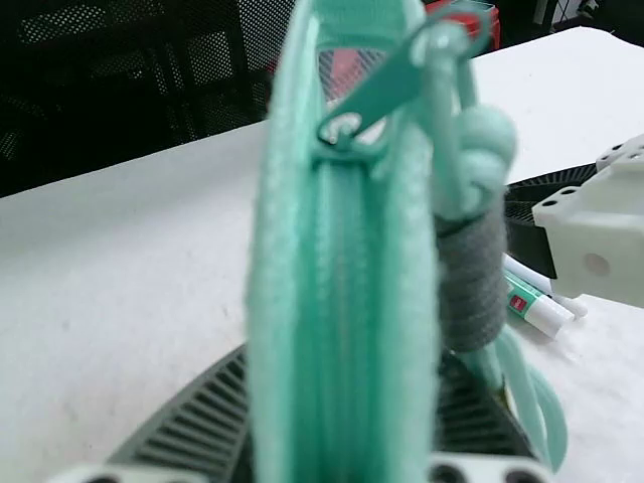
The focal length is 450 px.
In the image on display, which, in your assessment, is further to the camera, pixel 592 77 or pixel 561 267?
pixel 592 77

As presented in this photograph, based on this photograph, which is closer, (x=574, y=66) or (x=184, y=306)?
(x=184, y=306)

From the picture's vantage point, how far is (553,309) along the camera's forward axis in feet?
1.02

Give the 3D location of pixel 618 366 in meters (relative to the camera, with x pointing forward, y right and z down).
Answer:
(0.292, 0.189, 0.077)

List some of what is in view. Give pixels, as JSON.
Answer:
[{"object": "pouch", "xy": [332, 303]}, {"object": "grey wrap", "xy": [470, 282]}]

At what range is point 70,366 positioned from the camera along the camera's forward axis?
13.37 inches

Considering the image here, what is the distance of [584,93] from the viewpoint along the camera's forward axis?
529 millimetres

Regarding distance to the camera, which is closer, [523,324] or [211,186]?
[523,324]

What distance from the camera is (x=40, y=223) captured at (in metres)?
0.47

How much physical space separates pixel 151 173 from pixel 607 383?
0.46 meters

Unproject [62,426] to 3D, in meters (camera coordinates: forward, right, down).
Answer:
(0.306, -0.175, 0.121)

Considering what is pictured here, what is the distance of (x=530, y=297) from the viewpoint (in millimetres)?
320

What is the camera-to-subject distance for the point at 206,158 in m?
0.52

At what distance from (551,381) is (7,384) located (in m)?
0.38

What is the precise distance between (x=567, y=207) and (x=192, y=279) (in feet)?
1.00

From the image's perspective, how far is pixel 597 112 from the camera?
499mm

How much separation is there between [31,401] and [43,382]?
0.049 feet

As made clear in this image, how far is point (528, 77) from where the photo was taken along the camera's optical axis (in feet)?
1.86
